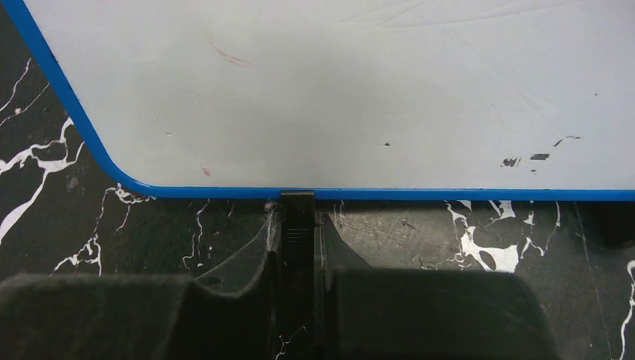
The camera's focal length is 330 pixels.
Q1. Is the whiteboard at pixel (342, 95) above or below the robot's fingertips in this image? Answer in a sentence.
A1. The whiteboard at pixel (342, 95) appears above the robot's fingertips in the image.

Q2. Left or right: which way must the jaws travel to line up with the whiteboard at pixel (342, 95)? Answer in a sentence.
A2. Compared with the jaws, the whiteboard at pixel (342, 95) is off to the right.

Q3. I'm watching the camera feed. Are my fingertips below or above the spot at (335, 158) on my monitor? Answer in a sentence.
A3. The fingertips appear below the spot at (335, 158) in the picture.

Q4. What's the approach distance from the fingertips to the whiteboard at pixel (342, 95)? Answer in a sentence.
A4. The approach depth from the fingertips to the whiteboard at pixel (342, 95) is about 5mm.

